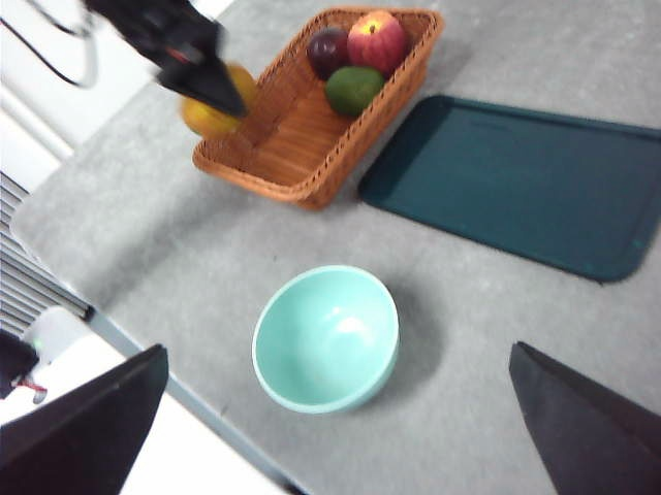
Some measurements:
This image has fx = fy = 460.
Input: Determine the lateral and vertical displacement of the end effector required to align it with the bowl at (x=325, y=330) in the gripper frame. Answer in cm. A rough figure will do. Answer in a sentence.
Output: Aligning the claw with the bowl at (x=325, y=330) in the gripper's frame takes 1 cm to the left and 15 cm down.
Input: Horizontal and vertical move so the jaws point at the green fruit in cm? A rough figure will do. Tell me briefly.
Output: Just 2 cm to the right and 5 cm up.
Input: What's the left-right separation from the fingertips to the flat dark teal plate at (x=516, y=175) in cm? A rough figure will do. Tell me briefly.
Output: Just about 17 cm to the right.
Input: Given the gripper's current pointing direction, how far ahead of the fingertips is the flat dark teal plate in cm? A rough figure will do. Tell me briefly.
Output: Close to 33 cm.
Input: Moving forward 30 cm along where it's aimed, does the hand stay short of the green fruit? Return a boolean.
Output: True
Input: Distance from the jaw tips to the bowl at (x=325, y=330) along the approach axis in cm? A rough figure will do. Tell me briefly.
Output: Around 26 cm to go.
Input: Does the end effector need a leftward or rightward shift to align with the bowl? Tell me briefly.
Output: Left, judging by the image.
